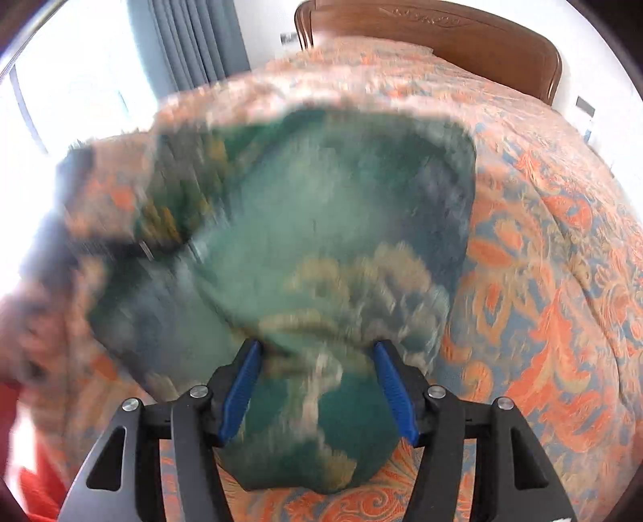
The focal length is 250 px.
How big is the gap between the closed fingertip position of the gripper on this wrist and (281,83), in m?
0.907

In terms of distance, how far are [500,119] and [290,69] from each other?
94.0 centimetres

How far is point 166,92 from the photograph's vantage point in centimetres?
114.3

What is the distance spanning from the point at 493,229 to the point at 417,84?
0.678 m

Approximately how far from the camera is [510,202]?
8.55 inches

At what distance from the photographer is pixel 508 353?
0.133 metres

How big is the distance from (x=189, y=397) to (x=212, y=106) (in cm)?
77.0

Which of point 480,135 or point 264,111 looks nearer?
point 480,135

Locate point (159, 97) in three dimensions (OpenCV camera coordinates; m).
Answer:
(-1.122, -1.269, 1.125)

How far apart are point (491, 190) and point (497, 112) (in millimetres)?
557

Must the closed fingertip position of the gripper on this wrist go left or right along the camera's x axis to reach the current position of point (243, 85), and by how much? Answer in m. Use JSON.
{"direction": "left", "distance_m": 0.288}

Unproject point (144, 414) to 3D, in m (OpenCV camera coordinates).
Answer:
(-0.060, 0.048, 0.059)

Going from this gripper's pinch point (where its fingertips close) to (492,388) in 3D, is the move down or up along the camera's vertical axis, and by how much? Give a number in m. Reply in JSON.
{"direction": "down", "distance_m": 0.041}

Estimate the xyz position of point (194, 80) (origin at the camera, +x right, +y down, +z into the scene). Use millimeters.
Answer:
(-950, -1505, 1265)

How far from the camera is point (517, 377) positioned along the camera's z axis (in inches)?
4.73

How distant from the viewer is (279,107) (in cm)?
46.3

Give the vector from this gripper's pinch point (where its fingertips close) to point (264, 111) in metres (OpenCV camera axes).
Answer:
(-0.122, -0.412, 0.331)

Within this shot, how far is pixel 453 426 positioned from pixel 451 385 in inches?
3.58

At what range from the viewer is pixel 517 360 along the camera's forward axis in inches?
5.01

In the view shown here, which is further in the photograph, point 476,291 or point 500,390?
point 476,291

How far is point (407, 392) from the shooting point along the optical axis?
77 mm

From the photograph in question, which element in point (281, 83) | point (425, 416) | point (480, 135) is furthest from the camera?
point (281, 83)

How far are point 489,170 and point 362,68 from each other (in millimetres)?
906

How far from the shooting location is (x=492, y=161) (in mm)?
274

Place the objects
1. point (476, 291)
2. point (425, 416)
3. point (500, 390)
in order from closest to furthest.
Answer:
point (425, 416), point (500, 390), point (476, 291)

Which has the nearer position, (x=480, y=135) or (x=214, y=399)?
(x=214, y=399)

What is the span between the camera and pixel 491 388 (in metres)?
0.123
